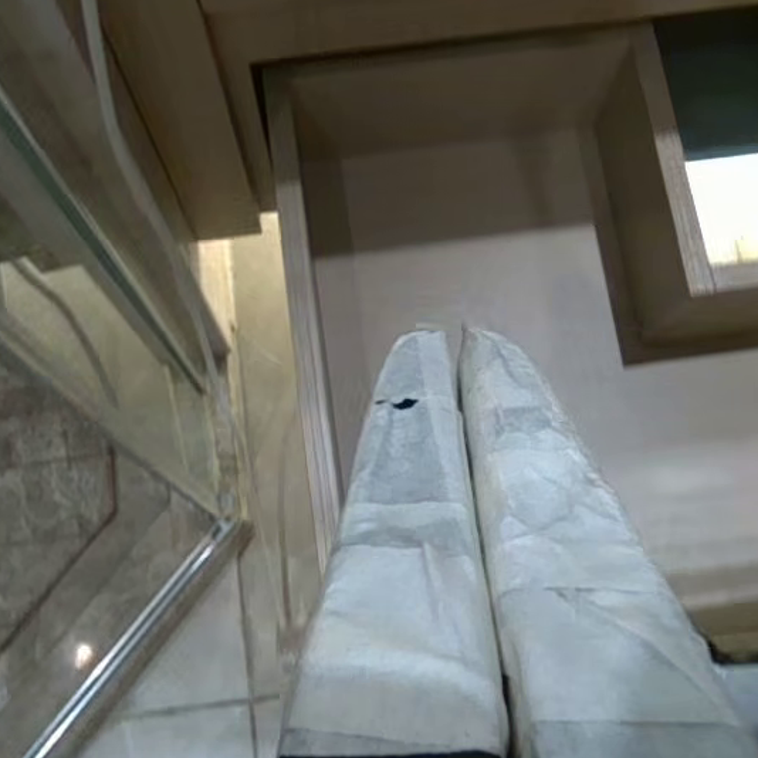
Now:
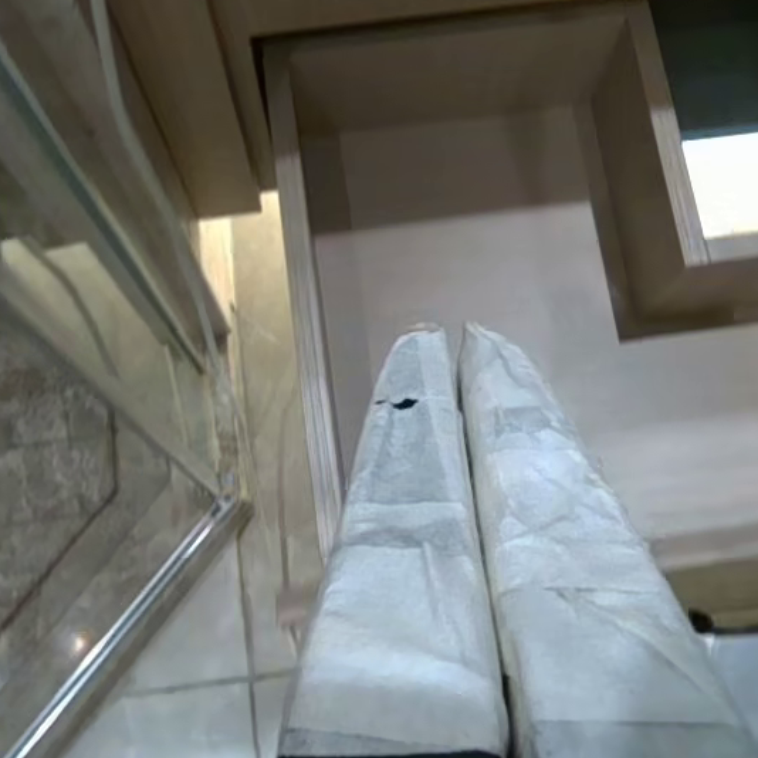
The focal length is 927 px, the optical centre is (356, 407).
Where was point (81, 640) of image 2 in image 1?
[81, 661]
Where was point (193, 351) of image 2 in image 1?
[192, 371]
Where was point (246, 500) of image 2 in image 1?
[246, 520]
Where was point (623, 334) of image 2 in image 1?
[628, 358]
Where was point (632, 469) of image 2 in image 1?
[637, 495]
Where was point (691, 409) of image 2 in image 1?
[696, 435]
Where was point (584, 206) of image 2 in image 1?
[587, 229]
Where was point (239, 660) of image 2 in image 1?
[239, 682]
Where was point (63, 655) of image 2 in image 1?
[62, 676]
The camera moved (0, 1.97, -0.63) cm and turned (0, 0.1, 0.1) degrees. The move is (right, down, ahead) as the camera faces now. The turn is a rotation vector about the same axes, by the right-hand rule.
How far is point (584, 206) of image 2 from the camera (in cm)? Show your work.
In image 1: (587, 229)
Lens distortion: small
Without the rotation = (587, 229) rotated by (0, -0.1, -0.1) degrees = (585, 229)
Disparity in y = 229 - 206 = 23 px
Pixels from centre = 229 - 407 = -178 px
Depth = (focal length * move down - pixels from centre * move ahead) / disparity = (927 * 1.97 - (-178) * (-0.63)) / 23 = (1826.19 - 112.14) / 23 = 1714.05 / 23 = 74.5 cm
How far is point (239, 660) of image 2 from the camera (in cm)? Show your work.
In image 1: (239, 682)
Lens distortion: small
Without the rotation = (239, 682) rotated by (0, -0.1, -0.1) degrees = (238, 682)
Disparity in y = 682 - 660 = 22 px
Pixels from centre = 682 - 407 = 275 px
Depth = (focal length * move down - pixels from centre * move ahead) / disparity = (927 * 1.97 - 275 * (-0.63)) / 22 = (1826.19 - (-173.25)) / 22 = 1999.44 / 22 = 90.9 cm
